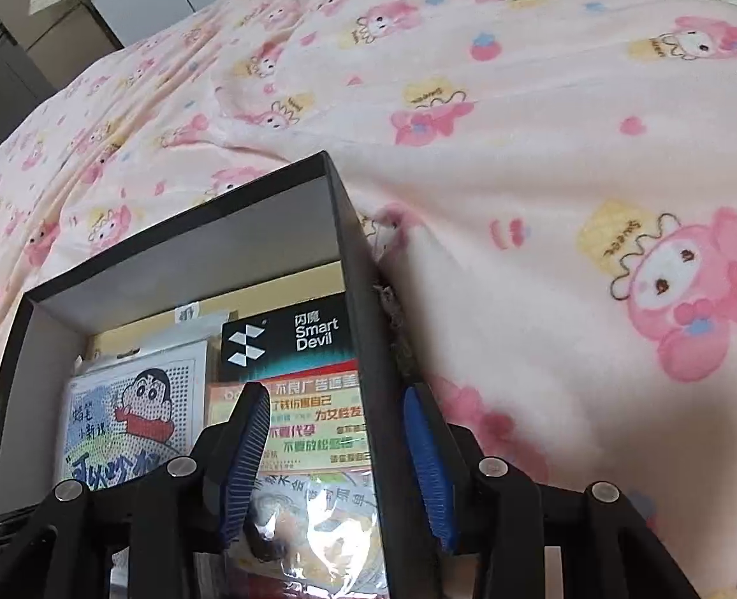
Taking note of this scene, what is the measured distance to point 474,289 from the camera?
210 millimetres

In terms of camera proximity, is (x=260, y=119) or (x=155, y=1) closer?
(x=260, y=119)

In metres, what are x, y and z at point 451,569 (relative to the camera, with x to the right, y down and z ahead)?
(0.044, 0.136, 0.162)

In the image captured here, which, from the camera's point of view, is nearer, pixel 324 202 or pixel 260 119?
pixel 324 202

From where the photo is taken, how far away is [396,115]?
0.292 meters

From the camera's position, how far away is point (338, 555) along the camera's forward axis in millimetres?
156

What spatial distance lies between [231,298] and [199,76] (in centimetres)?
47.3

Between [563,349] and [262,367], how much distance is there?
16.1 centimetres

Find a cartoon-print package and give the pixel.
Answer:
(131, 421)

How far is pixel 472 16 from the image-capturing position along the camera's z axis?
302mm

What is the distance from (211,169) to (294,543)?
0.360 meters

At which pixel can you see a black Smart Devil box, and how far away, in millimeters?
(303, 339), 221 millimeters

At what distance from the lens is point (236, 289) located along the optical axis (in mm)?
285

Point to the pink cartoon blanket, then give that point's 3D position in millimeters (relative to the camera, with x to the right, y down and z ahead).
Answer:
[533,109], at (109, -121, 217)

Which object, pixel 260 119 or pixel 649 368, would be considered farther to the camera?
pixel 260 119

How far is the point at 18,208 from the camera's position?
0.558 metres

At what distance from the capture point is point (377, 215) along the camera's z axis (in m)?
0.273

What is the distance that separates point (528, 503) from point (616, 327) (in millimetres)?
120

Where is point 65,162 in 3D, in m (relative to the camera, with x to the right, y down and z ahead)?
(-0.548, -0.248, 0.528)

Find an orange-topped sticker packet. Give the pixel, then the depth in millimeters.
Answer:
(316, 428), 191 millimeters

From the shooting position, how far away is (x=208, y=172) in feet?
1.228
